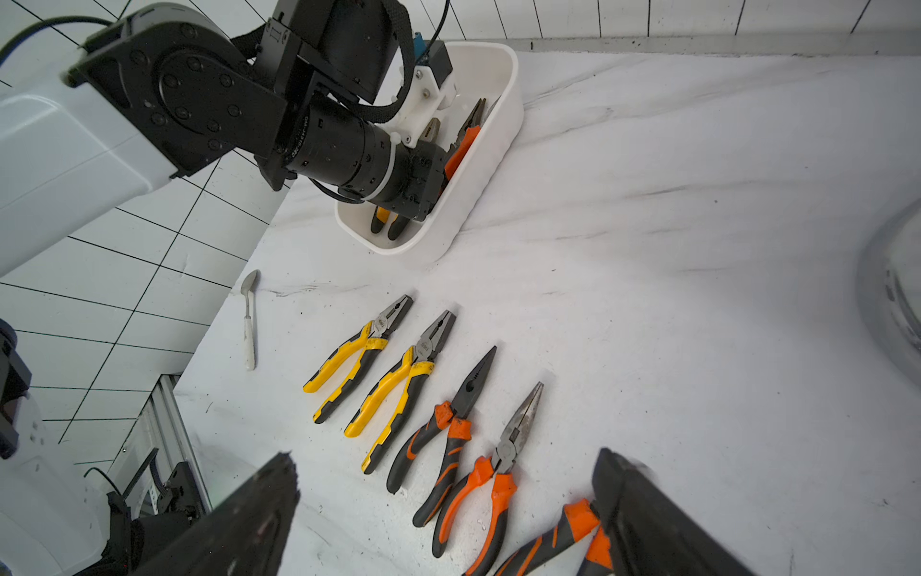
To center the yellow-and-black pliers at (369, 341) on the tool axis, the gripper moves 92 millimetres to the left and 130 millimetres down.
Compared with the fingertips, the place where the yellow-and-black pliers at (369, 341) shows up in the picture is higher.
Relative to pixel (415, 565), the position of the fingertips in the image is higher.
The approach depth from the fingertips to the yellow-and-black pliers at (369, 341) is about 246 millimetres.
